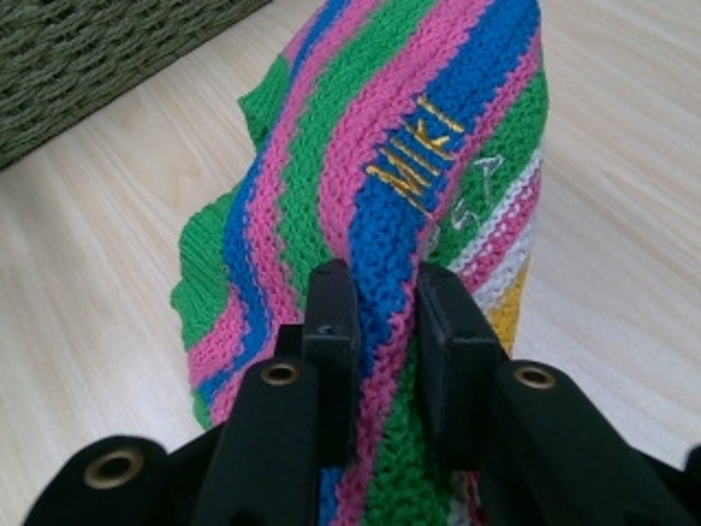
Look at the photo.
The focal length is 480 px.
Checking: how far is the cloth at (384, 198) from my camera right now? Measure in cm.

9.9 cm, roughly.

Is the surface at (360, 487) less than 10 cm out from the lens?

Yep

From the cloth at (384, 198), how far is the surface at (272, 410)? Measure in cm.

approx 5.3 cm

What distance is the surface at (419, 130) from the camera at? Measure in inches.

Around 4.3 in.

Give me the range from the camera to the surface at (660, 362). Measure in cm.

Depth: 20.7 cm.

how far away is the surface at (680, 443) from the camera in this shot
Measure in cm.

19.4 cm from the camera.

